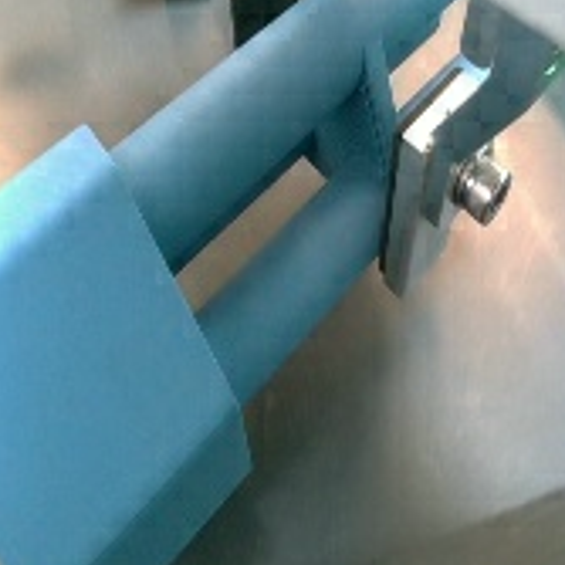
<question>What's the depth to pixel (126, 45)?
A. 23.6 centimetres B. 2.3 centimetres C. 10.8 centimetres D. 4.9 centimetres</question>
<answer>A. 23.6 centimetres</answer>
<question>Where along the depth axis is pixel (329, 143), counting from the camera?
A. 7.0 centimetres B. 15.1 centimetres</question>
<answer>B. 15.1 centimetres</answer>
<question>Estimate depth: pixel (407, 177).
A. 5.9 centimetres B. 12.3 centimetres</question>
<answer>B. 12.3 centimetres</answer>
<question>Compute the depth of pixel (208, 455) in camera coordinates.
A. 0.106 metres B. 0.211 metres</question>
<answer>A. 0.106 metres</answer>
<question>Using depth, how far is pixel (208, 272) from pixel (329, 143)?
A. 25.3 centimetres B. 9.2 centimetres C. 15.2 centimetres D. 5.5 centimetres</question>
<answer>D. 5.5 centimetres</answer>
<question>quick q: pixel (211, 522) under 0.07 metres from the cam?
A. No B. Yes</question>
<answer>A. No</answer>
